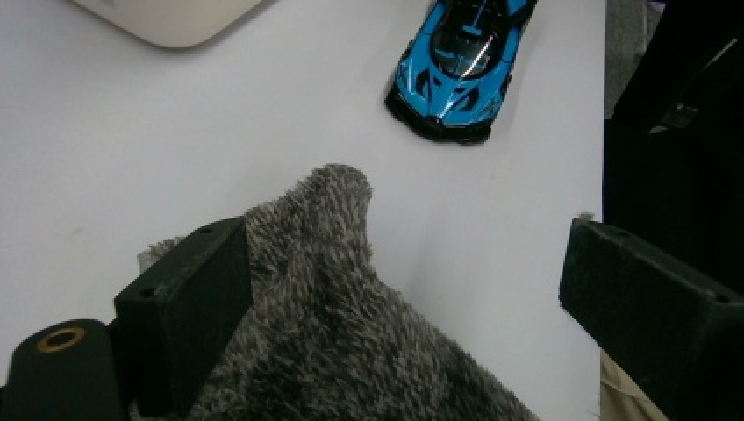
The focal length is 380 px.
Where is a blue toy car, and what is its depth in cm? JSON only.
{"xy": [453, 74], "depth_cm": 22.8}
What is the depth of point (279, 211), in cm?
15.5
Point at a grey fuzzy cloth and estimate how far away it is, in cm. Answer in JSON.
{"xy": [337, 355], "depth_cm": 10.4}
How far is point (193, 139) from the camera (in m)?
0.216
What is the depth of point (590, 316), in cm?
8.7
